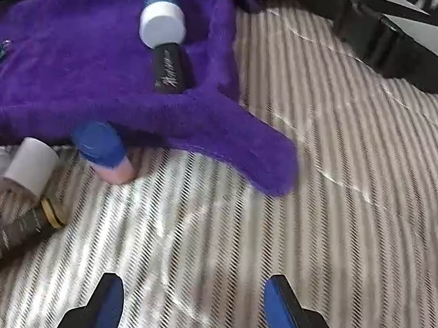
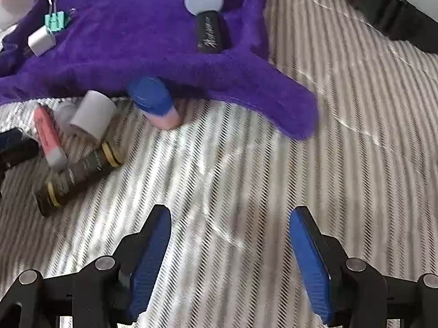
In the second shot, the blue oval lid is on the left.
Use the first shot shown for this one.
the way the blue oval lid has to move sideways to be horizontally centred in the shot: right.
